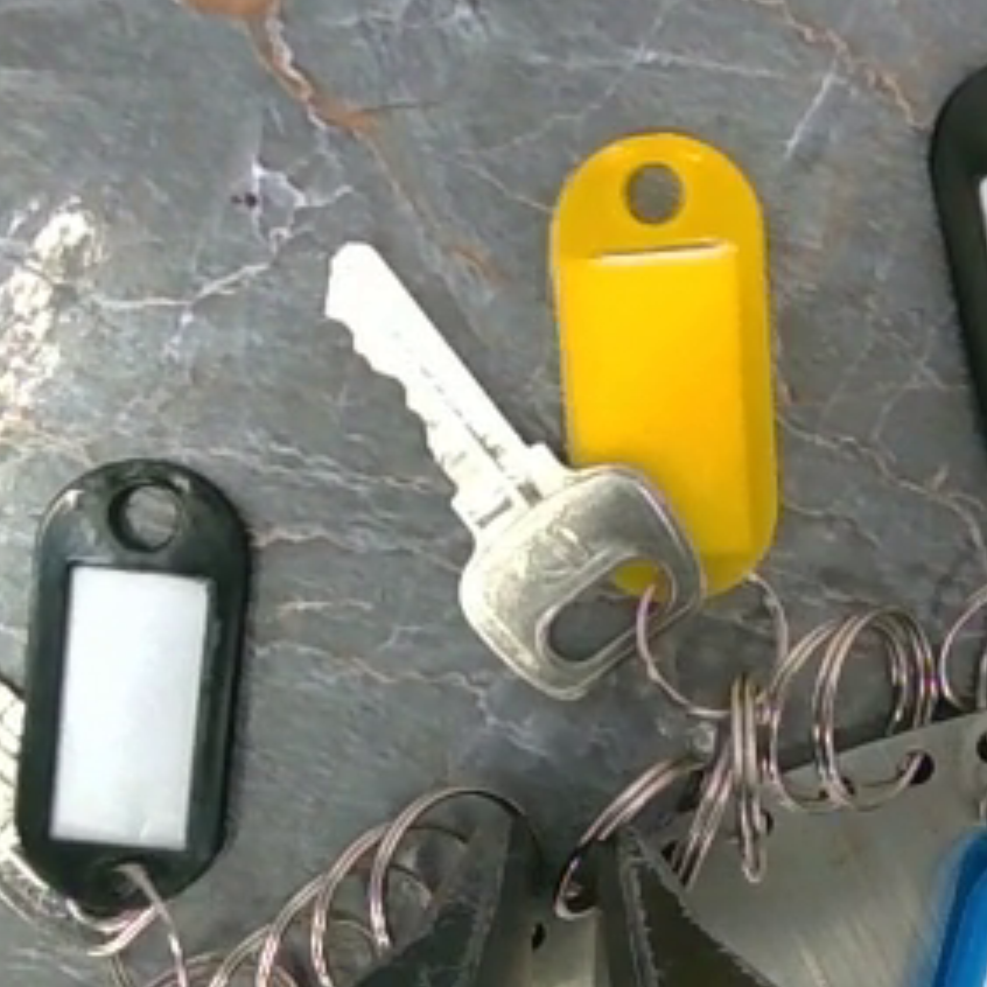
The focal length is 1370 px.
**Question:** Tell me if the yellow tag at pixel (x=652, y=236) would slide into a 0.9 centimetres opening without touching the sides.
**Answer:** No

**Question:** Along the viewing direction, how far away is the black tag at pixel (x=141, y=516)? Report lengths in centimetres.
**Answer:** 14.4 centimetres

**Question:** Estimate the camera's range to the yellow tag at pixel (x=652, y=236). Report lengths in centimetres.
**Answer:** 14.0 centimetres

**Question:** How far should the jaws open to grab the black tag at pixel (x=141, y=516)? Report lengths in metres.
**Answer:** 0.022 metres

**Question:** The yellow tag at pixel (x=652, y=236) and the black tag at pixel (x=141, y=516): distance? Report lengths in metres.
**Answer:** 0.061 metres

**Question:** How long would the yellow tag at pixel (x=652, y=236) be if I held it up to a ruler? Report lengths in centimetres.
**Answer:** 3.8 centimetres

